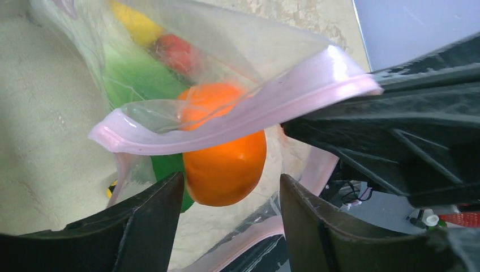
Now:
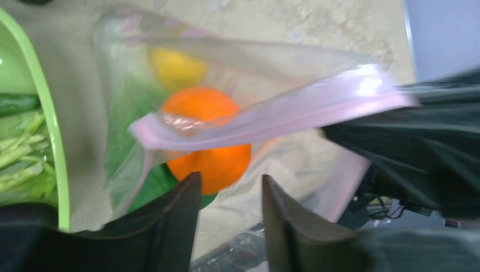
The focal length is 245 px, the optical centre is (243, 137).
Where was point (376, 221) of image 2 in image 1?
[349, 205]
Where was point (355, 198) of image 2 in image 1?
[327, 186]
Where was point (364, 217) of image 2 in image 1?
[337, 202]
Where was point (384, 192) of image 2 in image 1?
[352, 177]
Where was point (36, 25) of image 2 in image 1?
out of view
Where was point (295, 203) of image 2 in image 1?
on the gripper
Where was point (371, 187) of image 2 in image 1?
[340, 173]
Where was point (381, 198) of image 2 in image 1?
[350, 182]
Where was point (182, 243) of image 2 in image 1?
on the gripper
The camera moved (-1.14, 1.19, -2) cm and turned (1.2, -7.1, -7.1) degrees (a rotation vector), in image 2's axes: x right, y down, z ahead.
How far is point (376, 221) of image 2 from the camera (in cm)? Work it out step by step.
In image 1: (349, 205)
Lens distortion: small
Without the rotation = (349, 205) rotated by (-1.2, 7.1, 7.1) degrees = (378, 230)
Parallax in y = 230 - 221 = 9 px, too small to triangulate
Depth: about 55.5 cm
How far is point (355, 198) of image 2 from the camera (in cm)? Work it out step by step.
In image 1: (327, 186)
Lens distortion: small
Without the rotation = (327, 186) rotated by (-1.2, 7.1, 7.1) degrees = (355, 207)
Parallax in y = 207 - 198 = 9 px, too small to triangulate
Depth: about 51.4 cm
